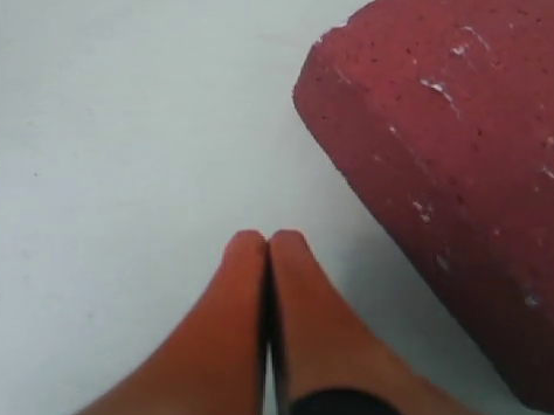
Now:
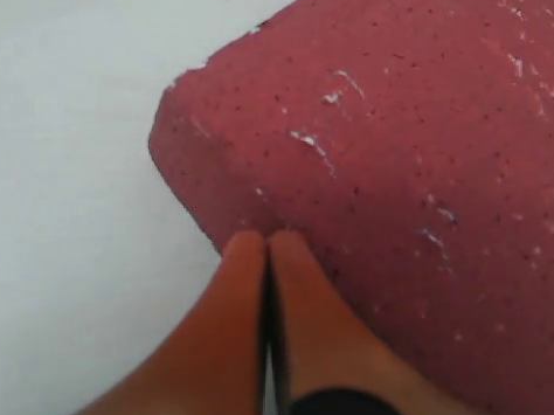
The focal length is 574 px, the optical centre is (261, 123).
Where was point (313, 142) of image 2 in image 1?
[441, 88]
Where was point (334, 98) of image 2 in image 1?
[461, 51]
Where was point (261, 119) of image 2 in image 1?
[394, 69]
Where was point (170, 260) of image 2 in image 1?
[310, 192]
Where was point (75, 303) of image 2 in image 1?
[235, 221]
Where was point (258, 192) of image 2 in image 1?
[392, 130]
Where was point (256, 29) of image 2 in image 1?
out of view
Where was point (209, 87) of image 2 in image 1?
[350, 42]
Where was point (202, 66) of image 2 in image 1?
[344, 24]
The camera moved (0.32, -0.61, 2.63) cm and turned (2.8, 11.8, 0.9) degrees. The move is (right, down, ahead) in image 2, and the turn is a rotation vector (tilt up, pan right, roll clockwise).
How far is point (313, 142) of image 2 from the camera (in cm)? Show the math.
Match in image 1: (441, 88)
Lens distortion: small
Corrected for the turn = (441, 88) rotated by (-2.8, -11.8, -0.9) degrees = (317, 115)
Disparity in y = 115 - 142 = -27 px
Pixels from centre = 115 - 123 = -8 px
Depth = (focal length × move down - pixels from centre × move ahead) / disparity = (574 × (-0.61) - (-8) × 2.63) / (-27) = (-350.14 - (-21.04)) / (-27) = -329.1 / (-27) = 12.2 cm
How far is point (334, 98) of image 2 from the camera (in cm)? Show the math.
Match in image 1: (461, 51)
Lens distortion: small
Corrected for the turn = (461, 51) rotated by (-2.8, -11.8, -0.9) degrees = (334, 80)
Disparity in y = 80 - 98 = -18 px
Pixels from centre = 80 - 123 = -43 px
Depth = (focal length × move down - pixels from centre × move ahead) / disparity = (574 × (-0.61) - (-43) × 2.63) / (-18) = (-350.14 - (-113.09)) / (-18) = -237.05 / (-18) = 13.2 cm
